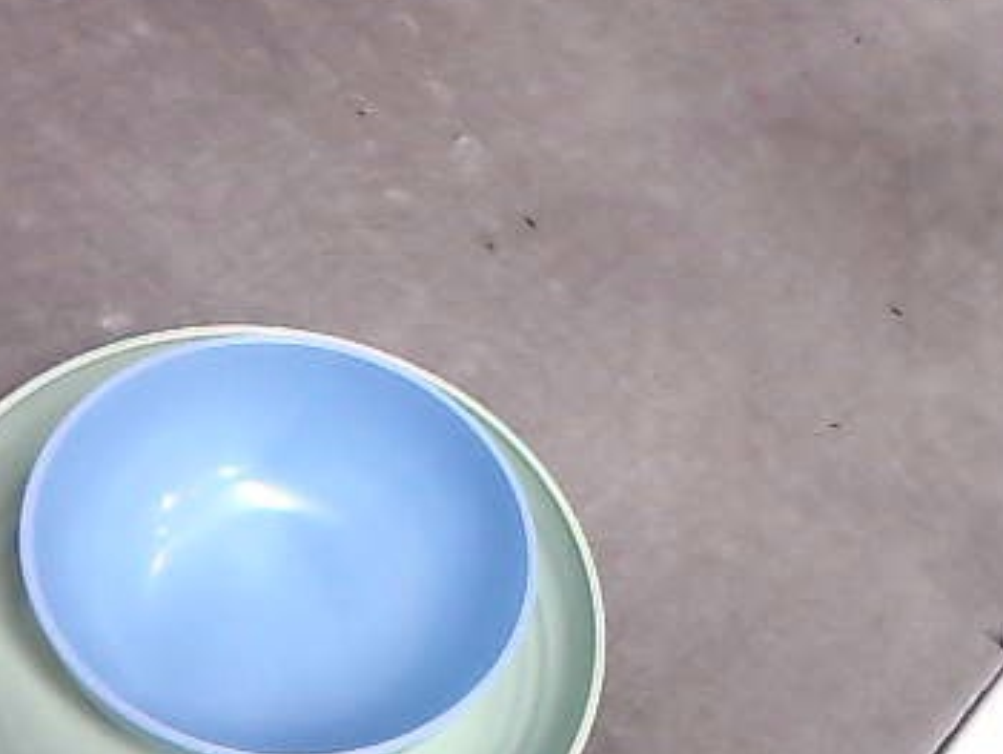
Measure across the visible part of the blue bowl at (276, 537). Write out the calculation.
True size ≈ 14.2 cm
Edges: (21, 554), (531, 554)
Apparent size = 531 − 21 = 510 px
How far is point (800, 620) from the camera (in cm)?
47.0
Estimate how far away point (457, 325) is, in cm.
48.9
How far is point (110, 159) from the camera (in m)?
0.48
